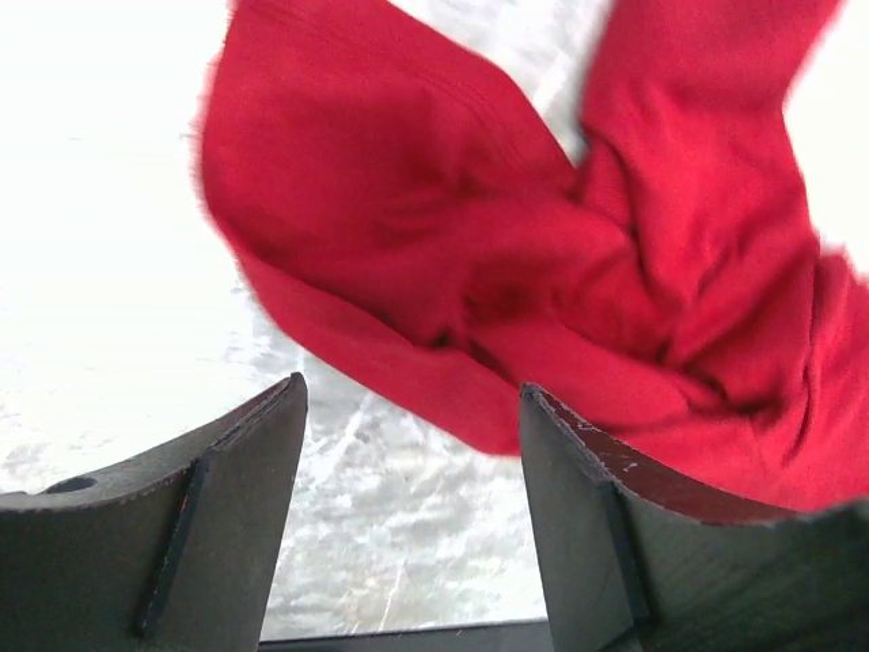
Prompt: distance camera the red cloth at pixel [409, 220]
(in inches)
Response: approx. 9.1 inches

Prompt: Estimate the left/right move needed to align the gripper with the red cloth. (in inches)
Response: left 0.2 inches

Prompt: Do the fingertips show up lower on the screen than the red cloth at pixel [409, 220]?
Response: yes

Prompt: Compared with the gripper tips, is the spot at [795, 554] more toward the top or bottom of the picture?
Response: bottom

